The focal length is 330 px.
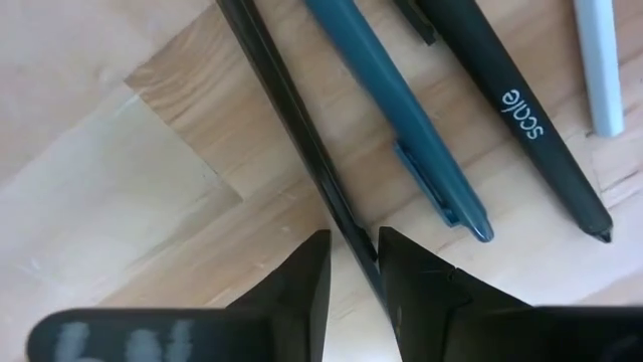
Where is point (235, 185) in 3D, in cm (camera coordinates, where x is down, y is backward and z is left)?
(0.1, -9.7, 2.6)

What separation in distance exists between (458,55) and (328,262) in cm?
6.5

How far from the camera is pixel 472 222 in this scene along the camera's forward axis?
0.350 feet

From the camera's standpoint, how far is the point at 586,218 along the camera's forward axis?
11.3cm

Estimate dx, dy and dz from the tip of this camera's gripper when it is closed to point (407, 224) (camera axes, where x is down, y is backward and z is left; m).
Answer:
(-0.004, -0.003, -0.019)

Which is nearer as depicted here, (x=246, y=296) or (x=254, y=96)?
(x=246, y=296)

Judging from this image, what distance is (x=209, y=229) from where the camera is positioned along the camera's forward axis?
10.3 centimetres

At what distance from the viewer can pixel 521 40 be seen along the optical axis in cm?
8.8

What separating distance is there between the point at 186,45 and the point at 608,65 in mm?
112

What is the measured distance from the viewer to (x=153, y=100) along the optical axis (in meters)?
0.083

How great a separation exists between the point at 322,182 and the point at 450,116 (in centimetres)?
4.3

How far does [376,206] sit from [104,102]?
3.23 inches

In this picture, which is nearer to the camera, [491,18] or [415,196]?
[491,18]

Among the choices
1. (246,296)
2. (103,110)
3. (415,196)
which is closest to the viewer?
(246,296)

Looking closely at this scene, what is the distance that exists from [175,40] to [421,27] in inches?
2.38

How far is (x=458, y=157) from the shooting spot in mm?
102

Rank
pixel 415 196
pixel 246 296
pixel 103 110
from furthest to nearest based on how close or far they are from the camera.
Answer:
pixel 415 196 → pixel 103 110 → pixel 246 296

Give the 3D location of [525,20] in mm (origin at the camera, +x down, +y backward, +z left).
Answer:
(-43, -85, -54)

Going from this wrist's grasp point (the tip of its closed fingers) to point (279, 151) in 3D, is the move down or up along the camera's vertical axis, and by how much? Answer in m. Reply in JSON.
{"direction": "up", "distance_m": 0.028}

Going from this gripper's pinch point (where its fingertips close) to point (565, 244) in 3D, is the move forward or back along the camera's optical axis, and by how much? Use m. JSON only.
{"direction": "forward", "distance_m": 0.018}

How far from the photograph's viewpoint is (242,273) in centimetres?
11.3

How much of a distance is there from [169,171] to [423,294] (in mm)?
75

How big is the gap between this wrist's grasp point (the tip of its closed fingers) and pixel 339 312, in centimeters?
3.8

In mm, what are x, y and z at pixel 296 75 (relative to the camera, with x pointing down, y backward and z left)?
(-28, -85, 7)

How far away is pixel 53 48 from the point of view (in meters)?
0.075

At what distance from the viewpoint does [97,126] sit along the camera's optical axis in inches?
3.32

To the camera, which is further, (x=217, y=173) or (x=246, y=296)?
(x=217, y=173)
